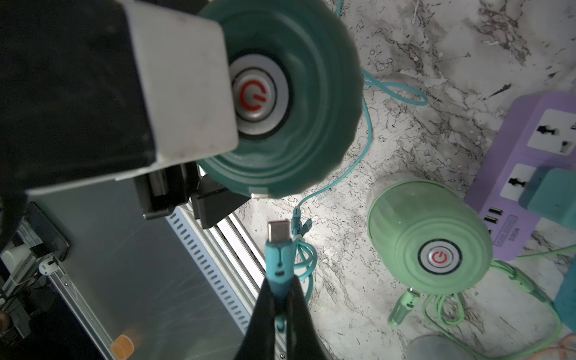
**What depth would a depth sensor at the camera report for point column 456, row 62?**
I'd say 22.1 cm.

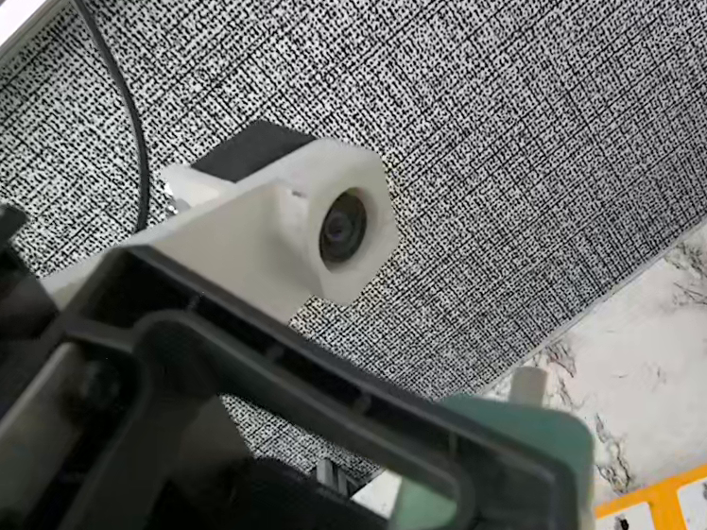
**What depth would a depth sensor at the camera report for point column 606, row 390?**
I'd say 42.1 cm.

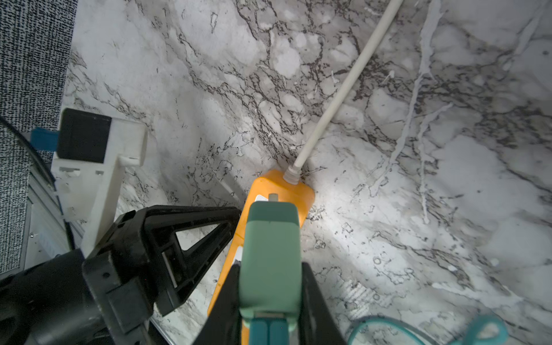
**What depth would a depth sensor at the camera report for point column 109, row 38?**
I'd say 24.1 cm.

